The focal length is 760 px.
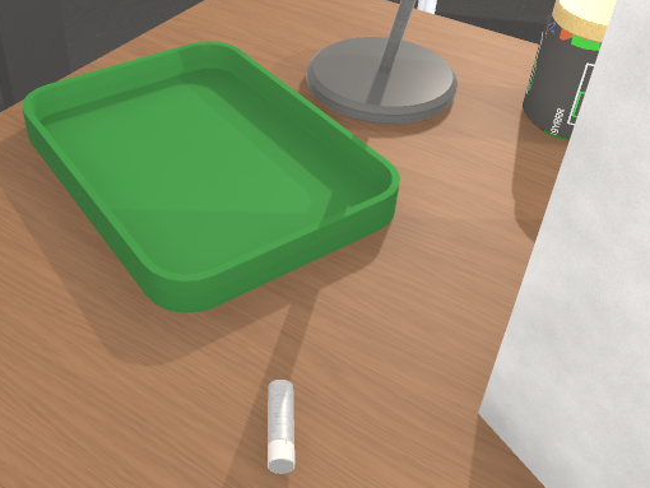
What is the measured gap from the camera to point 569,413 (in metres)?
0.378

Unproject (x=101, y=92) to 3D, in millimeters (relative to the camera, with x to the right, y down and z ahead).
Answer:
(-196, -133, 648)

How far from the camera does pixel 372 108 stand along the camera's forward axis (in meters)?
0.646

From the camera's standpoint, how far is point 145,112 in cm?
64.1

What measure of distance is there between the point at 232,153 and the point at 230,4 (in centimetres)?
28.5

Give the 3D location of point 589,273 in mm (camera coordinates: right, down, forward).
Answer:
(112, 12, 336)

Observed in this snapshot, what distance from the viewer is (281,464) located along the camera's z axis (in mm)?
398

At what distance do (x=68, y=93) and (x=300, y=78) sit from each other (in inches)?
8.37

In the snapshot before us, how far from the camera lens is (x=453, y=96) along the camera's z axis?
679mm

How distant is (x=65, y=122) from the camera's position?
0.621 metres

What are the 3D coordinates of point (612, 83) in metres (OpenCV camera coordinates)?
(0.107, -0.060, 0.292)

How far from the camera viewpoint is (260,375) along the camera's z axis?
0.450 metres

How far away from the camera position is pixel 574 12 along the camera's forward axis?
0.601 m

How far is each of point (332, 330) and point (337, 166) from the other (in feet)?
0.553

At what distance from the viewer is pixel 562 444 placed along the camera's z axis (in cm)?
39.0
